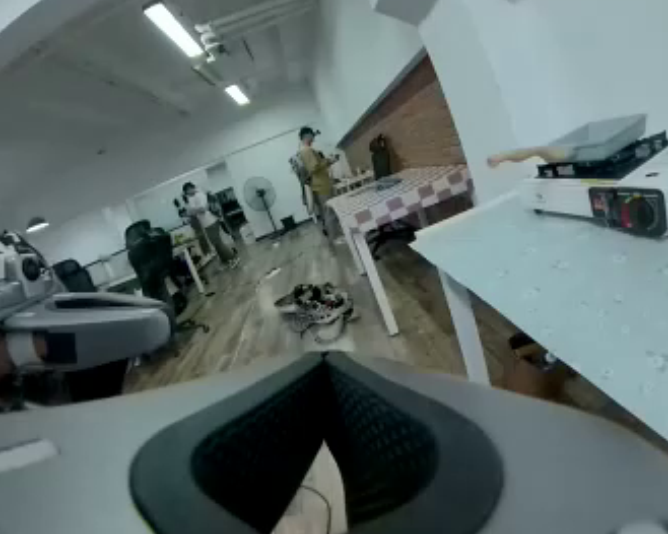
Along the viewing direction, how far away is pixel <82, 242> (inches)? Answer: 155.8
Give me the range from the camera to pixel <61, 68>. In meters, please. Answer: 2.144
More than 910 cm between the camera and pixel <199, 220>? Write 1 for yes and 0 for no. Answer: 0
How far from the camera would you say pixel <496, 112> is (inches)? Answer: 34.6
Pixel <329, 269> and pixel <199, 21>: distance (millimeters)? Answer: 3054
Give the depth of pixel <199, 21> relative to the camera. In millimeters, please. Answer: 2450
